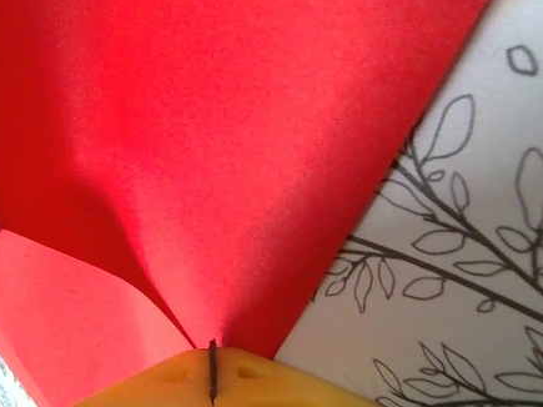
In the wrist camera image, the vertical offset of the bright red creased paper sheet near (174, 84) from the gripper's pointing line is 5.4 centimeters up.
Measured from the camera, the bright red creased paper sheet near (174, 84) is 7.8 centimeters away.
